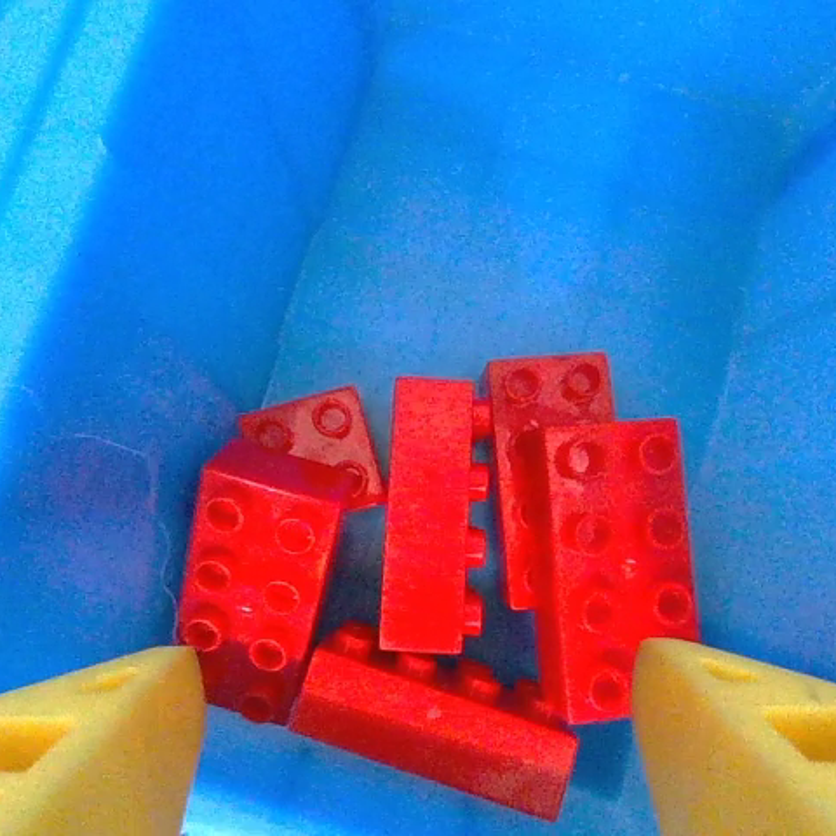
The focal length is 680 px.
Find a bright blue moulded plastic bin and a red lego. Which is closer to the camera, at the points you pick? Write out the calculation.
Bright blue moulded plastic bin: pixel (187, 213), depth ≈ 11.8 cm
Red lego: pixel (446, 727), depth ≈ 15.3 cm
Depths: 11.8 < 15.3
Closer to the camera: bright blue moulded plastic bin
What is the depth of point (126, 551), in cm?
12.9
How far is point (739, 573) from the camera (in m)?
0.157
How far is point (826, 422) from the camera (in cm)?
14.1
